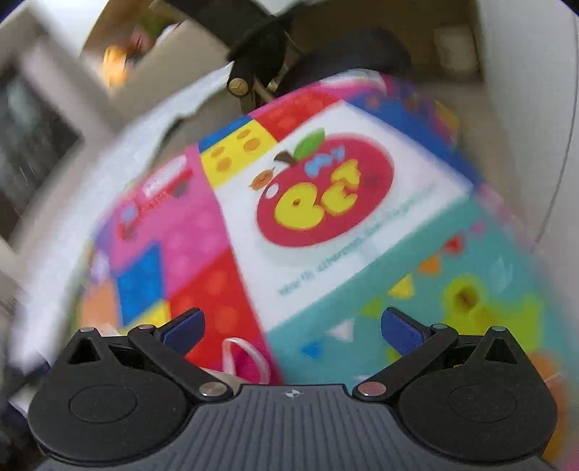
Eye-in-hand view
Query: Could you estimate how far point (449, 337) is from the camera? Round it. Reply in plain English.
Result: The camera is 3 inches from point (449, 337).
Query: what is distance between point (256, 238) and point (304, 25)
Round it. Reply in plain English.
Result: I get 49 inches.
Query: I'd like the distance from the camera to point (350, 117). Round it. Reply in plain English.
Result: Close to 10 inches.
